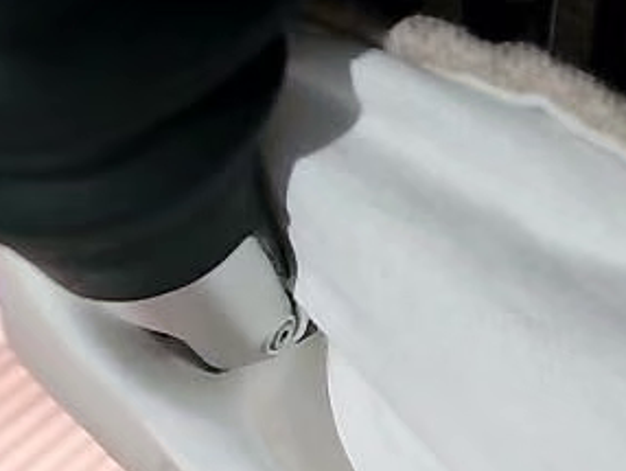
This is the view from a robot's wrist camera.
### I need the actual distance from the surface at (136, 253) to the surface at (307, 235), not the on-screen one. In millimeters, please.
About 19 millimeters, straight-line.

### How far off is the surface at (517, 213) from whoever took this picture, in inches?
2.7 inches.

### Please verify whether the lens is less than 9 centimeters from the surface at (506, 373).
yes

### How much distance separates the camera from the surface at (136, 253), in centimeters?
Approximately 7.6 centimeters.

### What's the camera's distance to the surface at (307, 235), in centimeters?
Around 8.3 centimeters.

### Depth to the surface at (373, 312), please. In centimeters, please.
Depth: 8.0 centimeters.

